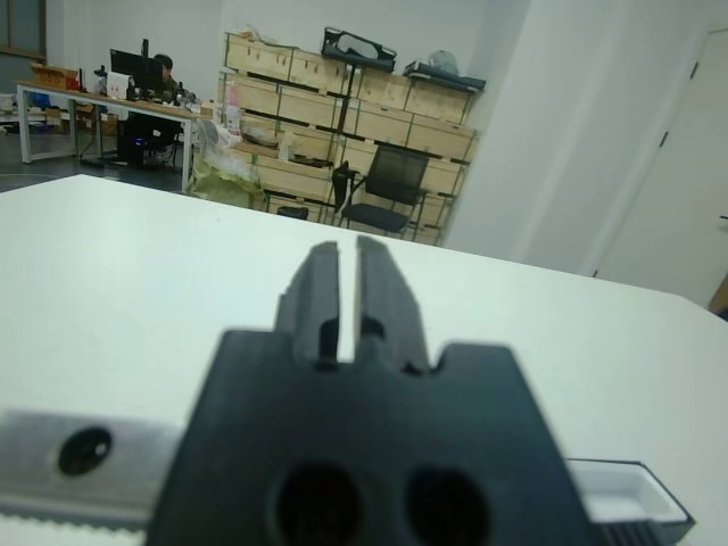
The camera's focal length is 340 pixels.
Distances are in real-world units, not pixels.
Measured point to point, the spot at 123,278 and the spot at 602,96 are 285.7 centimetres apart.
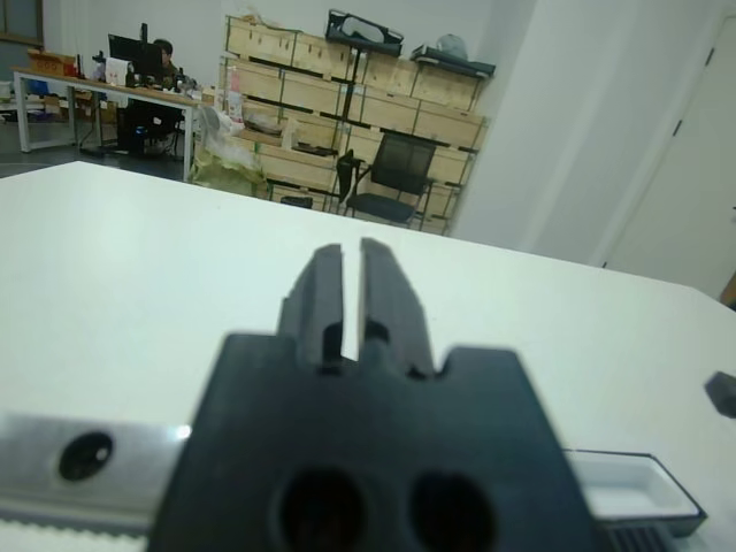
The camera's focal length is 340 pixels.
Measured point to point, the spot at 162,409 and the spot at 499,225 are 272.5 centimetres apart.
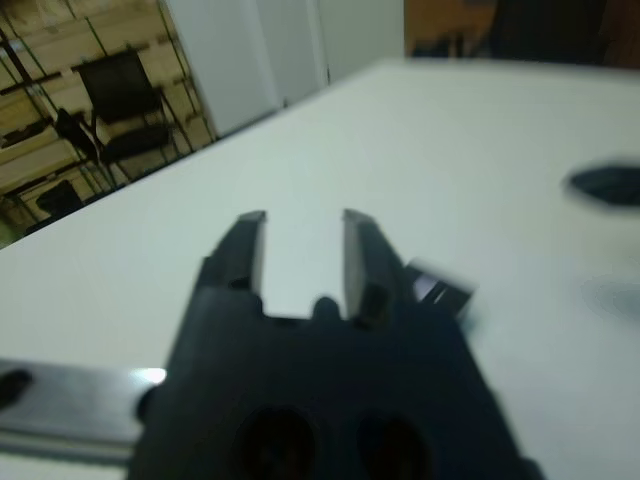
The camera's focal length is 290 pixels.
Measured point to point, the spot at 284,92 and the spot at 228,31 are 60.5 centimetres apart.
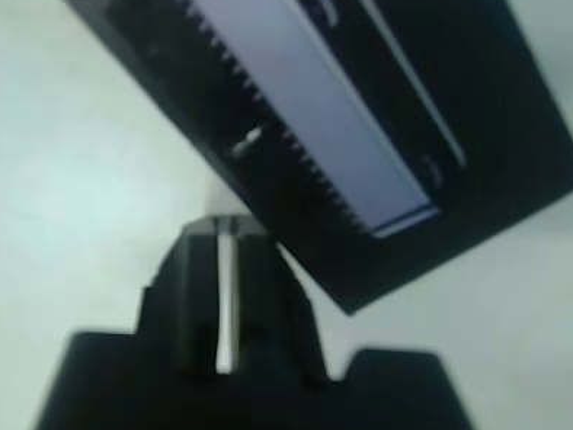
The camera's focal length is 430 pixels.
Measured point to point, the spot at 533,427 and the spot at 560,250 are 9.4 centimetres apart.
